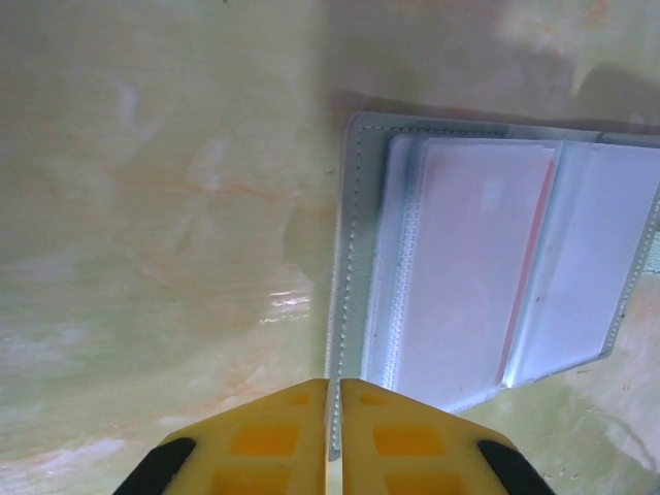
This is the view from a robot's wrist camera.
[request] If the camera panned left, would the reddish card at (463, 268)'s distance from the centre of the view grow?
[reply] yes
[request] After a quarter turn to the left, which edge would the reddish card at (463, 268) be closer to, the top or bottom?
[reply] top
